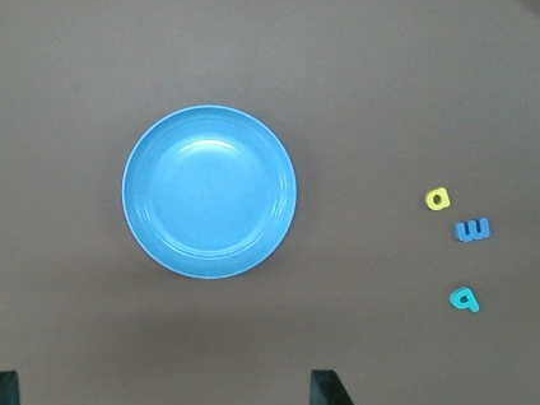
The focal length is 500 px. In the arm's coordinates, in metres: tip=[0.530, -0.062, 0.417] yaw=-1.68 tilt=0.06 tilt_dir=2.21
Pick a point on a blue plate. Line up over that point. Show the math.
Blue plate: pixel (209, 177)
Where the gripper would land: (203, 203)
Gap right in the image ≈ 0.007 m
Gap up in the image ≈ 0.030 m
Image right, in the arm's axes = (cos(yaw), sin(yaw)) = (cos(-1.68), sin(-1.68)) = (-0.109, -0.994)
Image up, in the arm's axes = (-sin(yaw), cos(yaw)) = (0.994, -0.109)
Move = gap right × image right + gap up × image up = 0.007 × (-0.109, -0.994) + 0.030 × (0.994, -0.109) = (0.029, -0.010) m
New position = tip + move = (0.530, -0.062) + (0.029, -0.010) = (0.559, -0.072) m
Distance to move = √(0.029² + (-0.010)²) = 0.031 m
Lined up before the move (within 0.02 m)? 0.031 ≥ 0.02, so no
